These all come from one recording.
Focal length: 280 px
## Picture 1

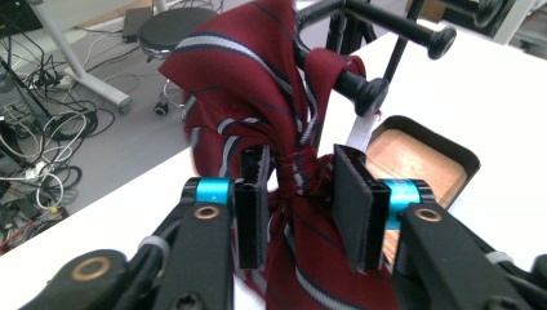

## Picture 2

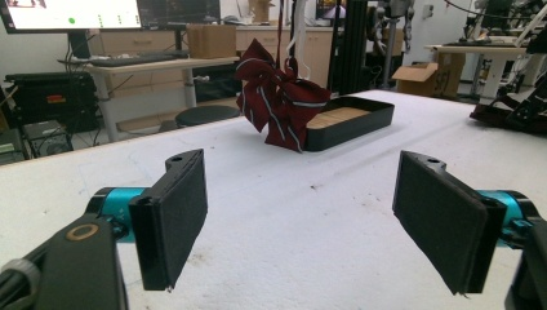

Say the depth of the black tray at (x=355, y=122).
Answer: approx. 384 millimetres
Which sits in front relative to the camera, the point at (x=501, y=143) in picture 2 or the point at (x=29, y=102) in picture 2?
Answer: the point at (x=501, y=143) in picture 2
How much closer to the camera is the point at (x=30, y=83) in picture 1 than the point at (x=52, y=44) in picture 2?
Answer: 795 millimetres
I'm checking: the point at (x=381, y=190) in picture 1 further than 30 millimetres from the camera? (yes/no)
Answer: yes
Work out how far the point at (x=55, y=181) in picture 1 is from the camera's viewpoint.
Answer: approx. 1085 millimetres
